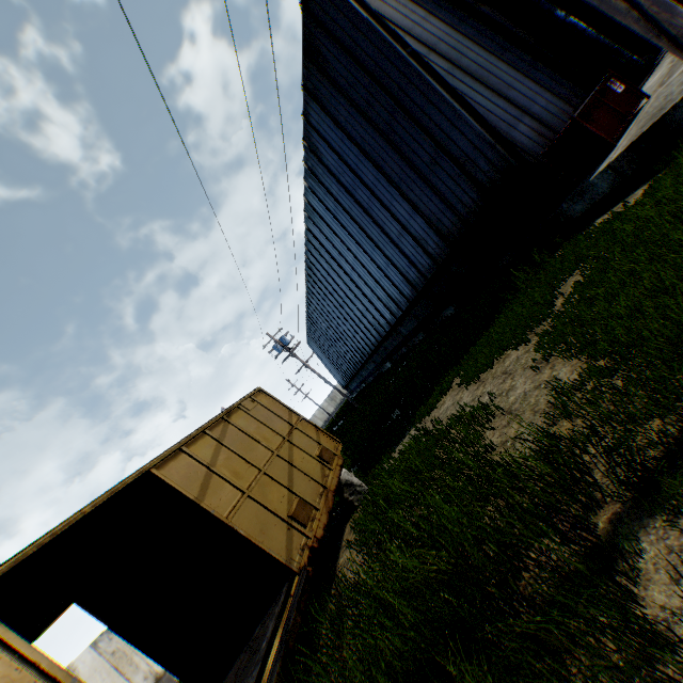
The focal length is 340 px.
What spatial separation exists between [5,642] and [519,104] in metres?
14.9

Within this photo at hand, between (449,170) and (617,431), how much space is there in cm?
1035

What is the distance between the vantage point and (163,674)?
45.2 feet

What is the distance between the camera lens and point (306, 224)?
79.6ft

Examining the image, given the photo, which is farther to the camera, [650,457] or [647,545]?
[650,457]

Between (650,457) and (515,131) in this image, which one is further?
(515,131)

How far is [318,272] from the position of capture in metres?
28.4

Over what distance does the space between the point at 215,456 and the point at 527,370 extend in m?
6.15

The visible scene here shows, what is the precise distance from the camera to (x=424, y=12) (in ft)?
35.9

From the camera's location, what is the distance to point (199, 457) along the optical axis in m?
6.68

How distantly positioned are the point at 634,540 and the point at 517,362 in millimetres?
4238

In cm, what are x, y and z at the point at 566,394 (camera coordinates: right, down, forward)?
(270, 64, 411)

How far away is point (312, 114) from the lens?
50.9ft

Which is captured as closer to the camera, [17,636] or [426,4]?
[17,636]

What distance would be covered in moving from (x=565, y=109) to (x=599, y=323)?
9.94 metres

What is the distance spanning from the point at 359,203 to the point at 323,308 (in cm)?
1826

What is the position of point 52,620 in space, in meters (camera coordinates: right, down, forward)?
(-5.01, 4.84, 5.93)

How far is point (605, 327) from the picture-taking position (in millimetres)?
4133

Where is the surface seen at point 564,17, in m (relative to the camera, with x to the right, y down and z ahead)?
(7.31, -10.65, 11.23)

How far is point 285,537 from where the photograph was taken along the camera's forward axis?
6.21 meters

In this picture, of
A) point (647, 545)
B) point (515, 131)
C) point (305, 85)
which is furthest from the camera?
point (305, 85)

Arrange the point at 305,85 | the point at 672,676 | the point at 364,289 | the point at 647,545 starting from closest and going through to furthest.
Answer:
the point at 672,676 < the point at 647,545 < the point at 305,85 < the point at 364,289

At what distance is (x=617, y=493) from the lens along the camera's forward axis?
8.64ft
